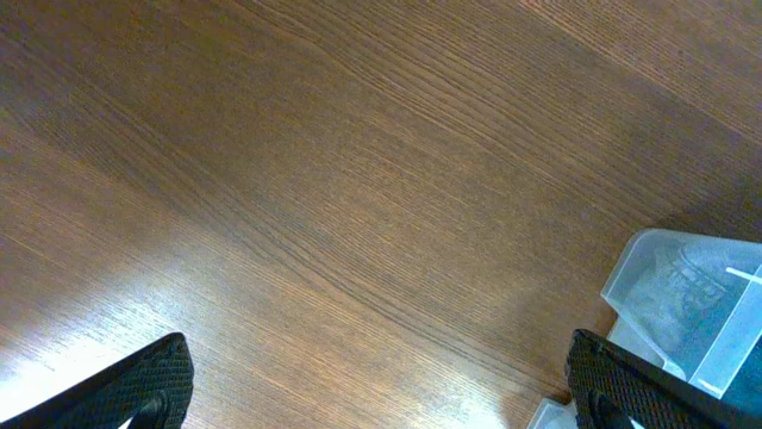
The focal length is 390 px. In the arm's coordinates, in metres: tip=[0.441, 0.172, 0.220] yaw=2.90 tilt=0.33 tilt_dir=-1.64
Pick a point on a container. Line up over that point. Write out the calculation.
Container: at (684, 297)
Going straight down, the gripper lands at: (397, 220)
Offset right in the picture ≈ 0.186 m
Offset up in the picture ≈ -0.036 m
Picture right, in the arm's axes = (cos(yaw), sin(yaw)) = (cos(2.90), sin(2.90)) = (-0.971, 0.239)
Picture up, in the arm's axes = (-sin(yaw), cos(yaw)) = (-0.239, -0.971)
Move = offset right × picture right + offset up × picture up = 0.186 × (-0.971, 0.239) + (-0.036) × (-0.239, -0.971) = (-0.172, 0.079) m
Goal = tip + move = (0.441, 0.172) + (-0.172, 0.079) = (0.269, 0.251) m
Length of the move = √((-0.172)² + 0.079²) = 0.189 m
Lined up before the move (within 0.02 m)? 0.189 ≥ 0.02, so no
